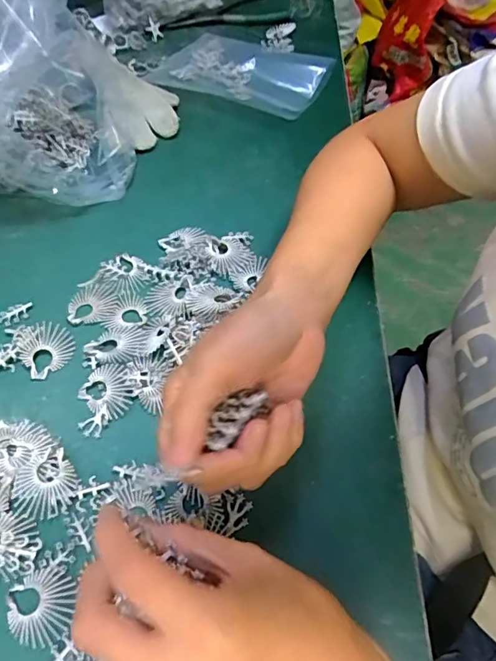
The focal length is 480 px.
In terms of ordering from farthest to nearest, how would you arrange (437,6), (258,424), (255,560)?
(437,6) → (258,424) → (255,560)

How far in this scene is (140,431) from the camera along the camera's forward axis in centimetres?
34.9

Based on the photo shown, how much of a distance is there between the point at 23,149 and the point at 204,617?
46.4 centimetres

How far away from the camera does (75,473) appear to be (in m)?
0.325

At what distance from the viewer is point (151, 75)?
0.598 metres

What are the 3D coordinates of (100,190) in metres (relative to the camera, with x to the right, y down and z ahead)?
(-0.149, -0.141, 0.481)

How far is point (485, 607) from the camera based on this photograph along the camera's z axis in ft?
1.164

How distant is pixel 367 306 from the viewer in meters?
0.421

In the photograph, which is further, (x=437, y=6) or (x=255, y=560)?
(x=437, y=6)

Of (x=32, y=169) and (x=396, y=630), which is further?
(x=32, y=169)

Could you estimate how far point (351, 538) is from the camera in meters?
0.313

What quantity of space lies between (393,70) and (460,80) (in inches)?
56.66

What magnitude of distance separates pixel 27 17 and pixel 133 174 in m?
0.275

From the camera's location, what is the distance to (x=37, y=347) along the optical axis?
376 millimetres

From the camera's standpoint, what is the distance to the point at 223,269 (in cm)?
42.8

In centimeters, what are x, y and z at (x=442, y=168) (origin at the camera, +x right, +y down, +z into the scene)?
(13.4, -11.1, 32.7)

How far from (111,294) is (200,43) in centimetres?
42.7

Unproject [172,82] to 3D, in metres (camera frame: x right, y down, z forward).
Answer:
(-0.093, -0.306, 0.588)

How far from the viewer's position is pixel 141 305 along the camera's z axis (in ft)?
1.333

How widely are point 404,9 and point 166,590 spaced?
179.8 centimetres

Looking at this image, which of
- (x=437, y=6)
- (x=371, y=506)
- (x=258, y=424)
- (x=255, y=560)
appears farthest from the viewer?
(x=437, y=6)

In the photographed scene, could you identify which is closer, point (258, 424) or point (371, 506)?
point (258, 424)

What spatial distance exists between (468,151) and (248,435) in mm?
226
